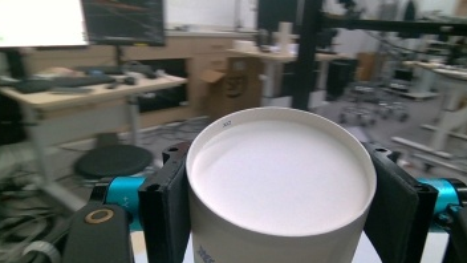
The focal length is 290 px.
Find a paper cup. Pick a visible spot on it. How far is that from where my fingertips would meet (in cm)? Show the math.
Where the fingertips would meet: pixel (272, 178), depth: about 11.4 cm
Paper cup: pixel (281, 178), depth: about 8.5 cm
Forward = object depth - fingertip depth = 8.5 - 11.4 = -2.9 cm
Right of the fingertips: about 0.0 cm
Down from the fingertips: about -0.2 cm
Distance = sqrt(forward^2 + right^2 + down^2) = sqrt((-2.9)^2 + 0.0^2 + (-0.2)^2) = 2.9 cm
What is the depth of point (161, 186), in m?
0.075
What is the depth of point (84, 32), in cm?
148.8
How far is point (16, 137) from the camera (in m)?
2.226
